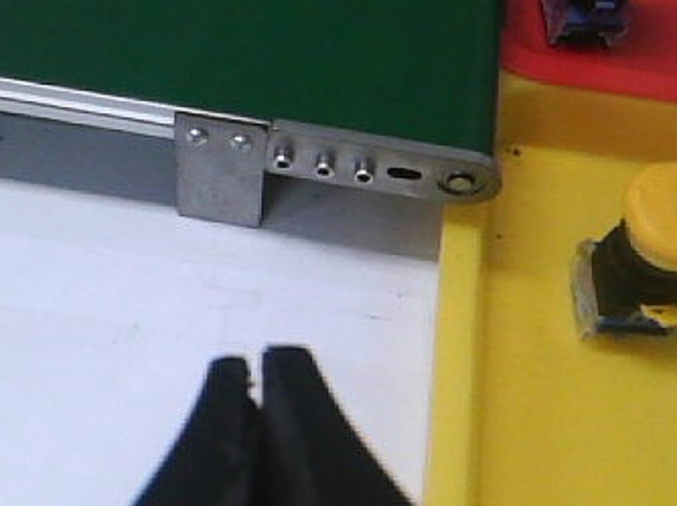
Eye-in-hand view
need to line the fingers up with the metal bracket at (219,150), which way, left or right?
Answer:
left
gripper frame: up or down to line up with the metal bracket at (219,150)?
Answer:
down
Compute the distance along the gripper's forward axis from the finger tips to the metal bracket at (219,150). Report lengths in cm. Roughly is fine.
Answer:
24
